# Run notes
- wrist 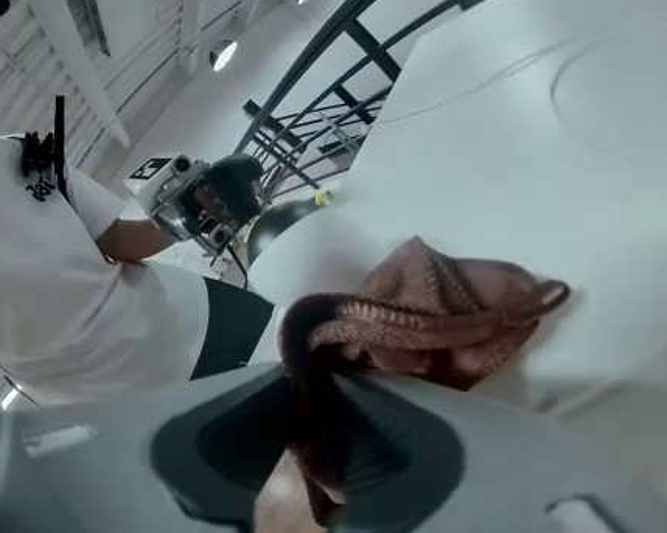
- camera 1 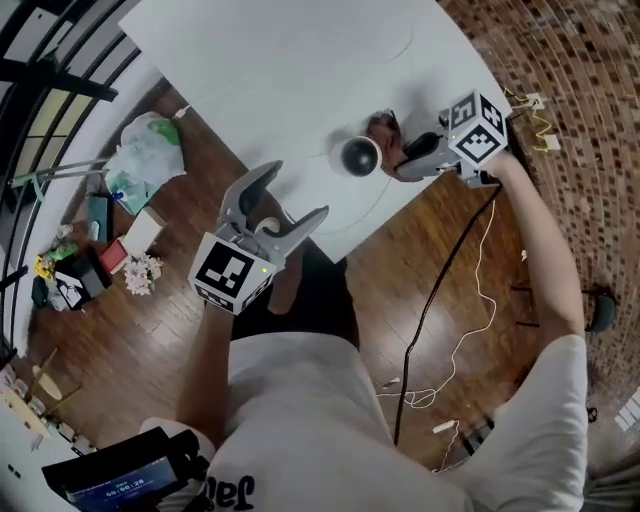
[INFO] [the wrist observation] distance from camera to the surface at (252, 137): 5.9 ft.
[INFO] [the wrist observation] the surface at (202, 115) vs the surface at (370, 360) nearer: The surface at (370, 360).
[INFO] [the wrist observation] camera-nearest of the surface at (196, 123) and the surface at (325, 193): The surface at (325, 193).
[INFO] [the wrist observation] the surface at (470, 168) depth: 0.6 ft.
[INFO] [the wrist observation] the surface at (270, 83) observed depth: 12.5 ft.
